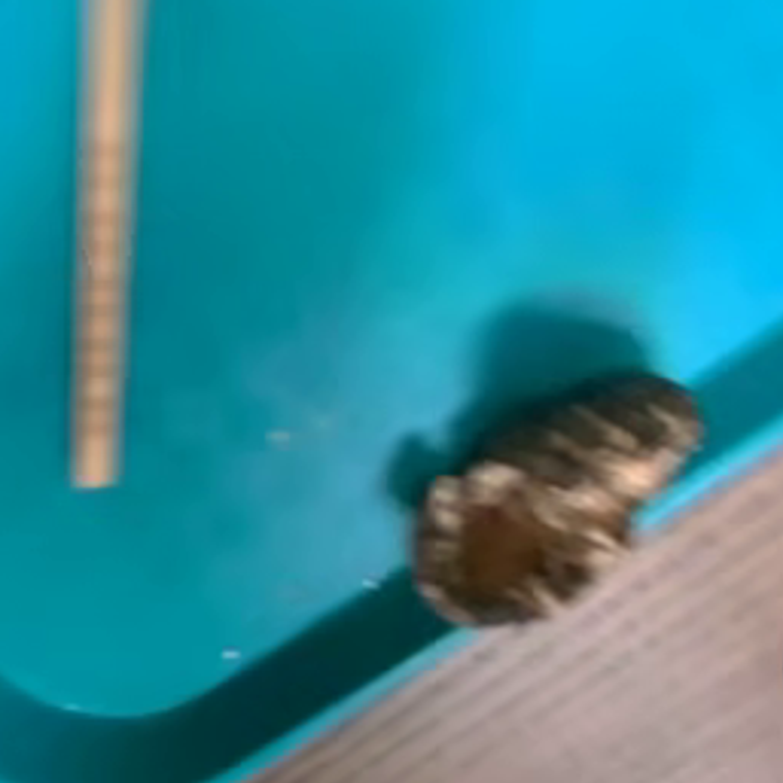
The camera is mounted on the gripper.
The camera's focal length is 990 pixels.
What's the range from the camera to the teal tray, in millimeters? Digits only.
Answer: 193
What's the straight distance from the small brown food scrap near (525, 519) over to the teal tray near (687, 16), in millimeters? Digits only.
Answer: 105
Need the small brown food scrap near (525, 519)'s length. In millimeters, please. Digits only.
Answer: 67
